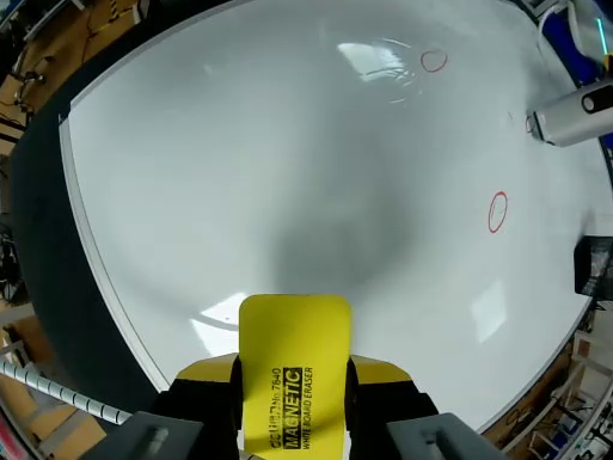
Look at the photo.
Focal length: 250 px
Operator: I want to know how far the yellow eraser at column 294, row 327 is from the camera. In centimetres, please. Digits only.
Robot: 9.7
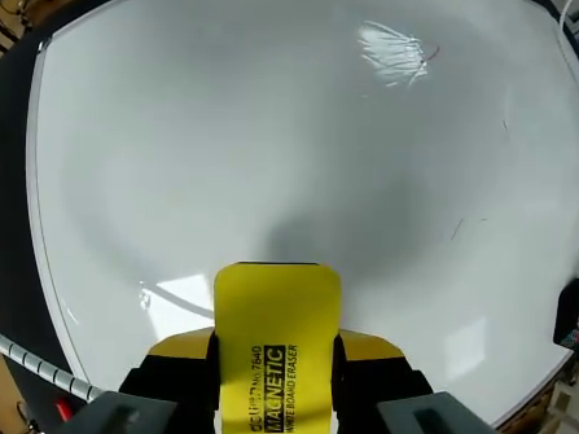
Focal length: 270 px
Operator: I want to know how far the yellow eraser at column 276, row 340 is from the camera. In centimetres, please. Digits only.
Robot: 8.9
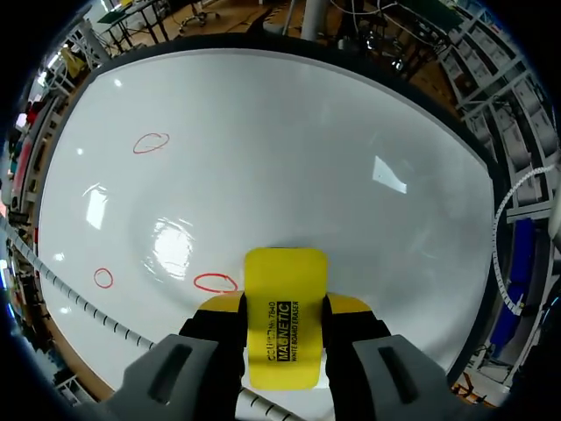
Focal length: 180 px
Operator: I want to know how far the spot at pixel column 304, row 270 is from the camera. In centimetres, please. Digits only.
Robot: 9.6
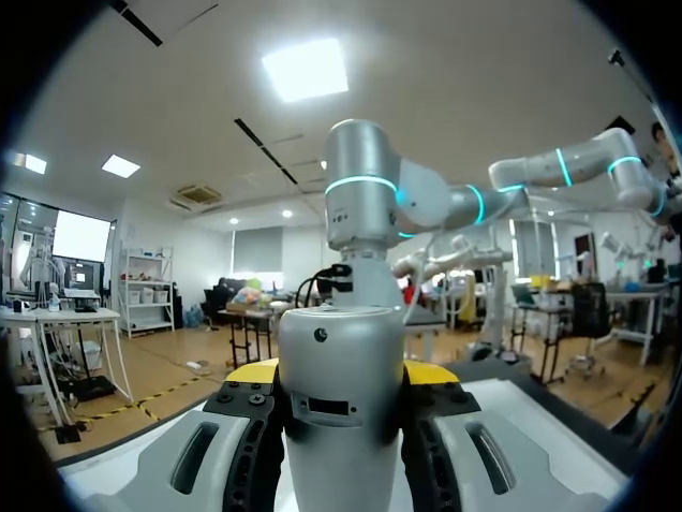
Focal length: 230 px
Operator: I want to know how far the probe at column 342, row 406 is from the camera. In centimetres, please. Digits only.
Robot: 6.6
